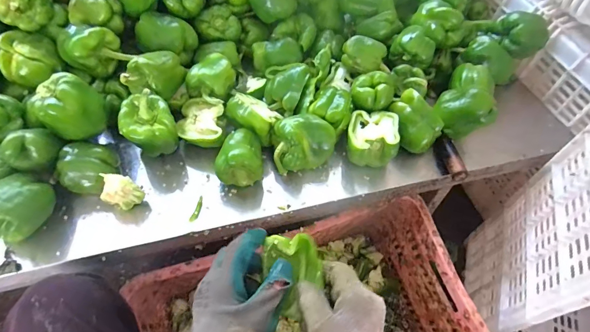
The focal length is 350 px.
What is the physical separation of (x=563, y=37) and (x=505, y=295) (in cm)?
50.1

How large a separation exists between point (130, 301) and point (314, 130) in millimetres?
368

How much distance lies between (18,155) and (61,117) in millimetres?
72

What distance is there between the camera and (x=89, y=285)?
402mm

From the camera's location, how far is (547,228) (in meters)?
0.60

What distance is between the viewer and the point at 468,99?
58.3 centimetres

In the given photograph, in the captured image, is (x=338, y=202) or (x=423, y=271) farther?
(x=423, y=271)

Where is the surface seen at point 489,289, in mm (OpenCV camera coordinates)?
(392, 250, 715)

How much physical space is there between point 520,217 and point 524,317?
0.674ft

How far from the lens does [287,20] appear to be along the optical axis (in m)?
0.67

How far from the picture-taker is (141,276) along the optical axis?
51.9cm

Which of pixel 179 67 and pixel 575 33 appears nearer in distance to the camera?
pixel 179 67

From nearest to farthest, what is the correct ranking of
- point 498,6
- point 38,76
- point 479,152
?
1. point 38,76
2. point 479,152
3. point 498,6

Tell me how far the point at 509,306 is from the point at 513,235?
0.468ft

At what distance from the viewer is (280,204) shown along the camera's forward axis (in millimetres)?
546

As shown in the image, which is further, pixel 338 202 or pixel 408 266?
pixel 408 266

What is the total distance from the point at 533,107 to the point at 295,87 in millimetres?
502

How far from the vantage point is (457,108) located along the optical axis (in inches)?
23.08

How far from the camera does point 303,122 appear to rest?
54.6 cm

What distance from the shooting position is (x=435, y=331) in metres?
0.68

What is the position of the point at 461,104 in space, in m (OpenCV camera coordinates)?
(0.275, -0.101, 0.584)

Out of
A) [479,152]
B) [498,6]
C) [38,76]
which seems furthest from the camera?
[498,6]

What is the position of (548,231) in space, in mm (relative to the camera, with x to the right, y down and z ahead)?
(423, 109, 591)
